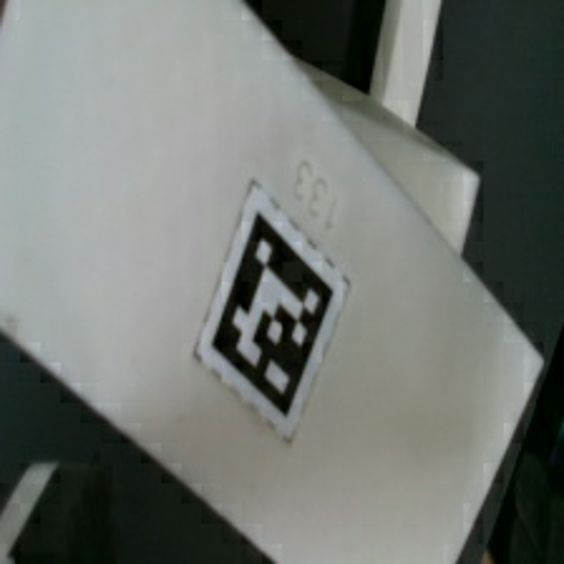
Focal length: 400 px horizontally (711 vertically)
depth at the cabinet at (152, 227) ... 8 centimetres
depth reading for the point at (137, 356) ... 9 centimetres
viewer distance to the point at (429, 273) ... 9 centimetres
